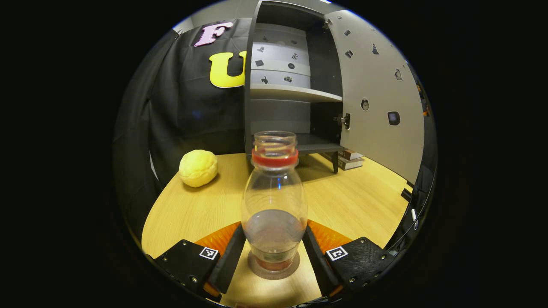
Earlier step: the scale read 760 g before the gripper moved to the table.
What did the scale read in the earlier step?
760 g

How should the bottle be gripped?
Hold it gently around the body and keep it upright, since it is thin plastic and has no cap on.

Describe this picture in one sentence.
A gripper with orange and black fingers is at a clear plastic bottle on a light wooden table, with a yellow round object, an open dark cabinet and a black cloth with letters behind it.

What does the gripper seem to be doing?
It seems to be grasping a clear plastic bottle on the table, perhaps to pick it up or set it down.

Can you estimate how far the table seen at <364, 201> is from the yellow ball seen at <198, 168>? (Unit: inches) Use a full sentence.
The yellow ball seen at <198, 168> and the table seen at <364, 201> sit about 21.7 in from each other.

